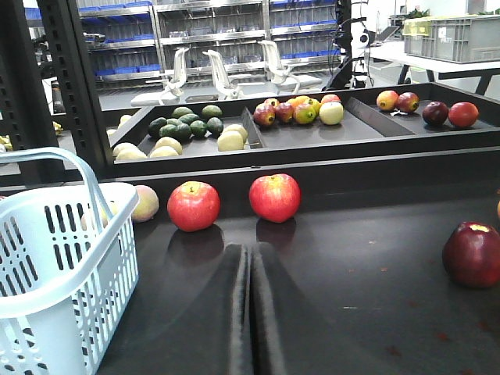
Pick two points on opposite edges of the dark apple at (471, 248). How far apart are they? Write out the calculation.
Physical size ≈ 8.4 cm
Endpoints: (471, 222), (471, 287)
Size in the image = 287 − 222 = 65 px
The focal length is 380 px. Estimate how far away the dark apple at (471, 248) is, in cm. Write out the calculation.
Distance from the camera = focal length × physical size ÷ size in the image = 380 × 8.4 ÷ 65 = 49.1 cm
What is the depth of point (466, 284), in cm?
51.0
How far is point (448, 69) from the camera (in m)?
1.976
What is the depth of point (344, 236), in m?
0.670
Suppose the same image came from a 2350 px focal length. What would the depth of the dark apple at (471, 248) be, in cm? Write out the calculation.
Distance from the camera = focal length × physical size ÷ size in the image = 2350 × 8.4 ÷ 65 = 303.7 cm
